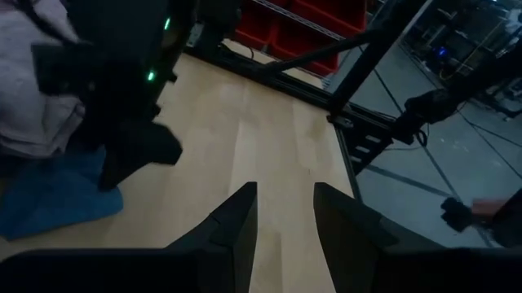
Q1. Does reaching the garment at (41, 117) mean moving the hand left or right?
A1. left

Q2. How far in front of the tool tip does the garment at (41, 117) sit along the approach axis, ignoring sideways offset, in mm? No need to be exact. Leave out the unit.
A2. 160

